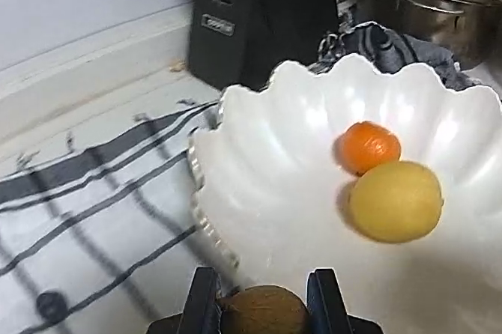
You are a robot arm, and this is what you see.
Measured against the kiwi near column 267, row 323, the bowl near column 491, row 279 falls to the right in the image.
Horizontal move in the image needed to bring the kiwi to the round yellow fruit near column 395, row 205: right.
The depth of the kiwi relative to the round yellow fruit near column 395, row 205, from the camera's perspective: closer.
toward the kiwi, the camera-relative depth direction for the bowl near column 491, row 279: closer
Toward the kiwi, the round yellow fruit near column 395, row 205 must move in the image in this vertical direction: down.
Sliding the bowl near column 491, row 279 over to the round yellow fruit near column 395, row 205 would move it in the image in this vertical direction: up.
